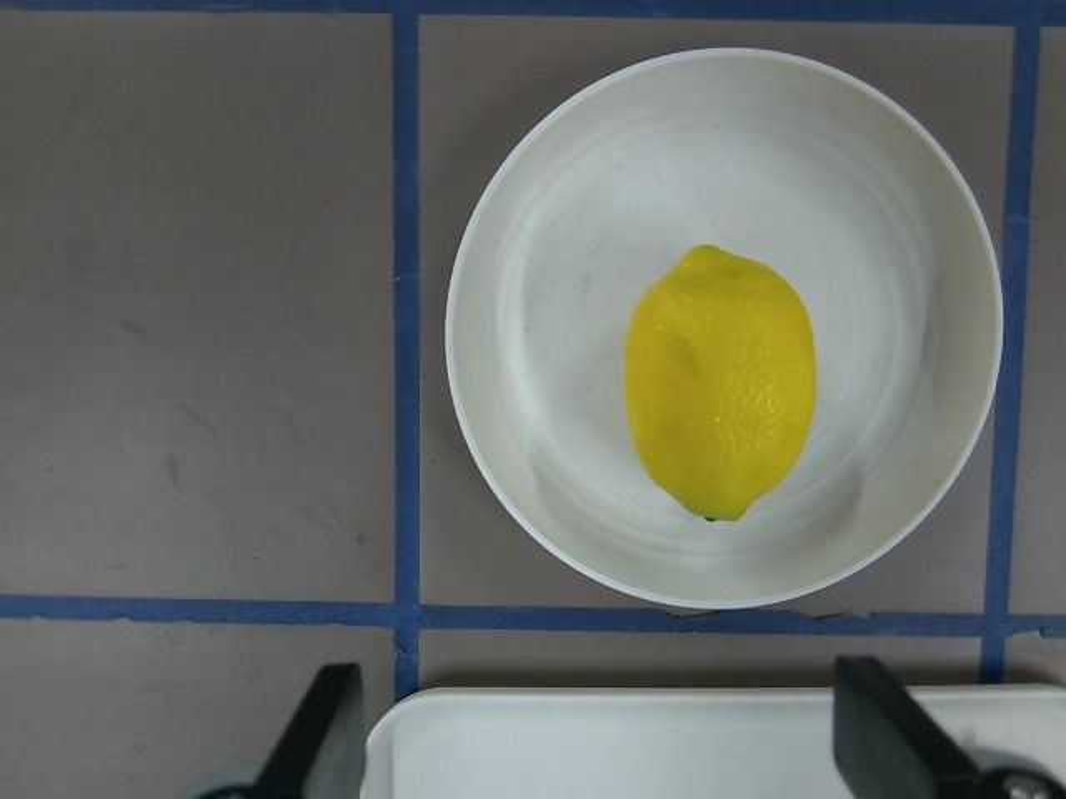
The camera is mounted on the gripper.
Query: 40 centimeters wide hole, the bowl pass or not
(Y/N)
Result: Y.
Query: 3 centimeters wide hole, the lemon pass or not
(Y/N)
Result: N.
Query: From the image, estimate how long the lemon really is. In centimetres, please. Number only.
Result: 8.9
